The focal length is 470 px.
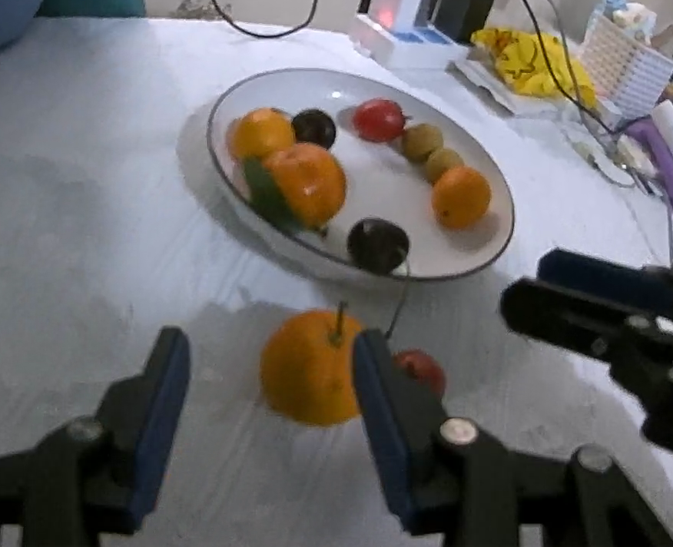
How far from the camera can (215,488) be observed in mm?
145

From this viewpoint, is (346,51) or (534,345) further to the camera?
(346,51)

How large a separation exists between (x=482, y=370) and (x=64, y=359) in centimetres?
18.1

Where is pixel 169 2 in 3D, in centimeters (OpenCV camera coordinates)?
(-61.4, -103.2, 149.7)

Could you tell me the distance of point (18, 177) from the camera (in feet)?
0.64

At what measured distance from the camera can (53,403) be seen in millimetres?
140

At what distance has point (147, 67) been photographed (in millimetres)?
292

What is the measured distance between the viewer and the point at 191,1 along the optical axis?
4.986 feet

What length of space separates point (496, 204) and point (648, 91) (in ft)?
1.28

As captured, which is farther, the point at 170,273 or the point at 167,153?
the point at 167,153

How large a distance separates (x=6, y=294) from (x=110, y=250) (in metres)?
0.05

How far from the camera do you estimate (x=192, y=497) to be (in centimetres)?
14.1

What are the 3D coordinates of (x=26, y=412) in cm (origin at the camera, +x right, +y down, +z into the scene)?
(-10.6, 5.2, 13.4)

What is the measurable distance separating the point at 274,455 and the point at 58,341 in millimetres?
92

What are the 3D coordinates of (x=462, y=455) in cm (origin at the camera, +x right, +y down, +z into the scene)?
(2.3, 3.2, 7.8)

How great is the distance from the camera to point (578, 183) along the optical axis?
36.7 cm

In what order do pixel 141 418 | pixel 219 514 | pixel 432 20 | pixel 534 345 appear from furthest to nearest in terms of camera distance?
pixel 432 20
pixel 534 345
pixel 219 514
pixel 141 418

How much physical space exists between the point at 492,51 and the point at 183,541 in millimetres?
467

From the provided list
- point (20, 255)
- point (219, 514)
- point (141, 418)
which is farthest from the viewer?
point (20, 255)

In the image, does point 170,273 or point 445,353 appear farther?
point 445,353

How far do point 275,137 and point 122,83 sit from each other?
13.1 centimetres

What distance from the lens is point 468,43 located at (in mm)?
437

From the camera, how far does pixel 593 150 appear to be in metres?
0.41
